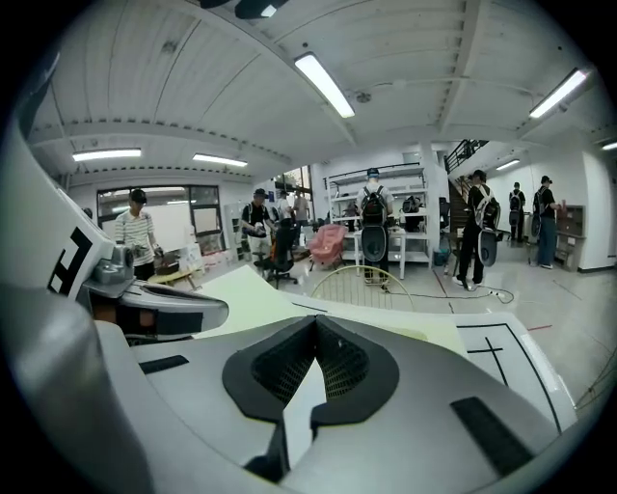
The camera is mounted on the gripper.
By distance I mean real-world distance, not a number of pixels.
Q1. Report the point-to-point distance between the point at column 317, row 120 and the point at column 201, row 327. Answer in a sentence.
A1. The distance from the point at column 317, row 120 to the point at column 201, row 327 is 3.02 m.

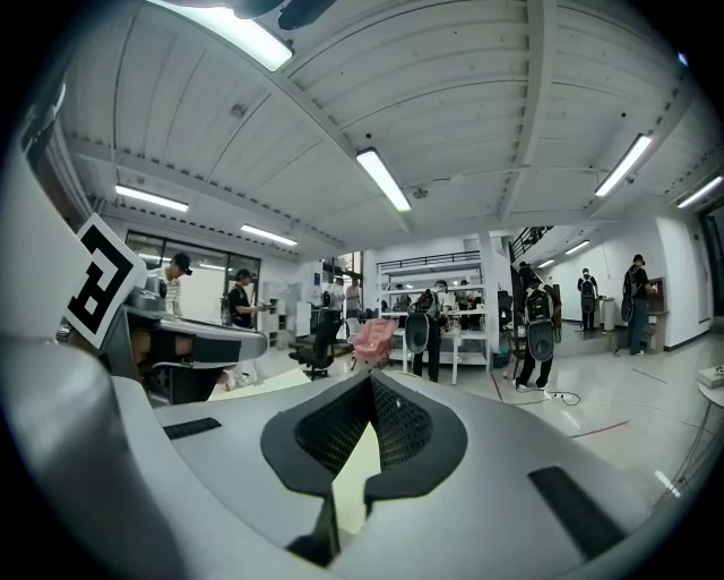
Q2. Report the point-to-point distance between the point at column 430, row 196 and the point at column 310, row 193. Answer in a sentence.
A2. The distance from the point at column 430, row 196 to the point at column 310, row 193 is 1.83 m.

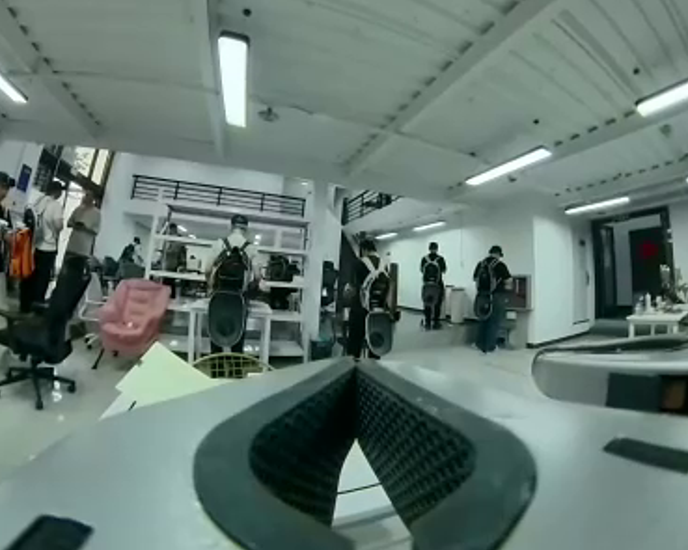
Q3. Report the point-to-point distance between the point at column 302, row 338 and the point at column 420, row 4. Answer in a sentence.
A3. The distance from the point at column 302, row 338 to the point at column 420, row 4 is 3.58 m.

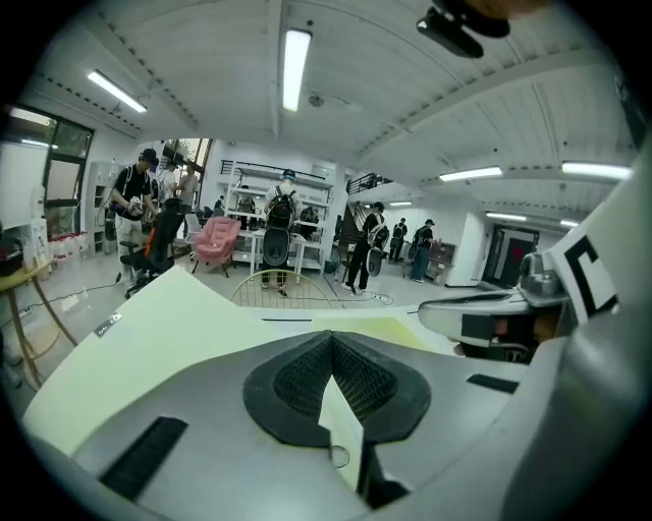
Q4. Report the point-to-point distance between the point at column 426, row 205 and the point at column 412, row 279. Answer in a sentence.
A4. The distance from the point at column 426, row 205 to the point at column 412, row 279 is 2.64 m.

